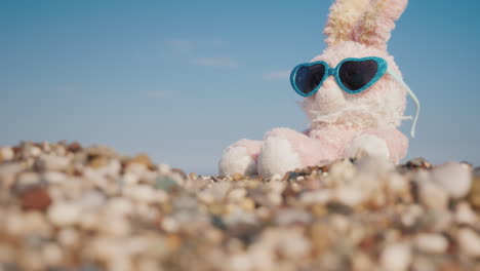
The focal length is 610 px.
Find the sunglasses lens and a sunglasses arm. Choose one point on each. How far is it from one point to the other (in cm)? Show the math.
Sunglasses lens: at (357, 74), depth: about 77.5 cm
Sunglasses arm: at (412, 98), depth: about 80.4 cm
Difference across the image: about 8.3 cm
Depth difference = 80.4 - 77.5 = 2.9 cm
Total distance = sqrt(difference across the image^2 + depth difference^2) = sqrt(8.3^2 + 2.9^2) = 8.8 cm
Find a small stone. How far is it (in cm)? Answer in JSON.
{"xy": [453, 179], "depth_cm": 49.7}
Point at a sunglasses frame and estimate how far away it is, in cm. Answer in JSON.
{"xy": [336, 75], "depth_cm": 77.6}
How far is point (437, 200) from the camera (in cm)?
48.9
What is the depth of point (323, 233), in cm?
43.6
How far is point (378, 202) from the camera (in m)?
0.488
